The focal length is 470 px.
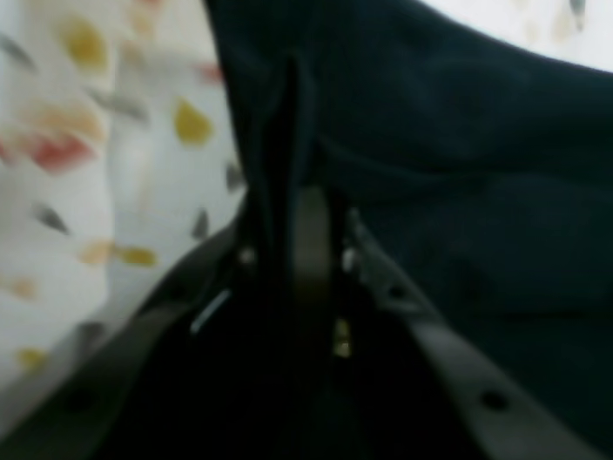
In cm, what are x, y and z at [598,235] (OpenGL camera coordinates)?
(10.9, -0.2, -17.9)

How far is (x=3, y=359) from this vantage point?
0.135 m

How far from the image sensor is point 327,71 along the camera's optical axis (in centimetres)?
15.2

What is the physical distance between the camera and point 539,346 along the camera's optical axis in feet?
0.562

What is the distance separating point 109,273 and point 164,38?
7.8cm

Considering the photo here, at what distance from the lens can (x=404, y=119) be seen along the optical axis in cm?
15.9

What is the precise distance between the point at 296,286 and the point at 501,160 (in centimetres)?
10.9

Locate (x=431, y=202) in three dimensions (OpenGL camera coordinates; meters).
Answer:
(0.042, 0.009, -0.162)

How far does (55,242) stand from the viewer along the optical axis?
5.57 inches

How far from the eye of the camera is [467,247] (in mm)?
165

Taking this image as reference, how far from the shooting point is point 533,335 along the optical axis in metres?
0.171

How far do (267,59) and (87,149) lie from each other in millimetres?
63

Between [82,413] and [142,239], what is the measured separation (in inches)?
3.77

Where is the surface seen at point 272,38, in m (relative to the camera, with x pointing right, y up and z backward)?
(-0.011, 0.059, -0.148)

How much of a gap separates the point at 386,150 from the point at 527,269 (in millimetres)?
67

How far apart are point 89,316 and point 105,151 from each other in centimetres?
5.2

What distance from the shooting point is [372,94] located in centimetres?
15.6

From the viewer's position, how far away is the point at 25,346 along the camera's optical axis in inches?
5.39
